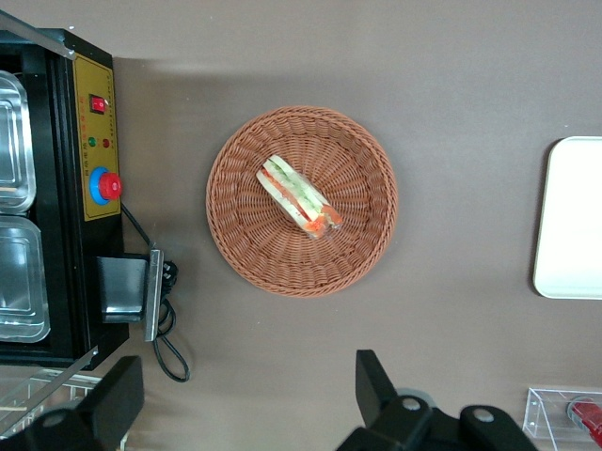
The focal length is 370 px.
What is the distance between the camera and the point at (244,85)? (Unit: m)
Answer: Estimated at 0.585 metres.
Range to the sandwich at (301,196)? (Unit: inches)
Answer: Looks like 19.8 inches.
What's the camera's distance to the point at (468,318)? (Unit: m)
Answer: Its depth is about 0.633 metres.
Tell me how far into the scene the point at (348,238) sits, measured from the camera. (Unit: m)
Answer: That's 0.605 metres.
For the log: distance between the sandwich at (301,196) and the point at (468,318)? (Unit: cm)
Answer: The distance is about 37.6 centimetres.
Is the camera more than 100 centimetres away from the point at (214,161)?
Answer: nope
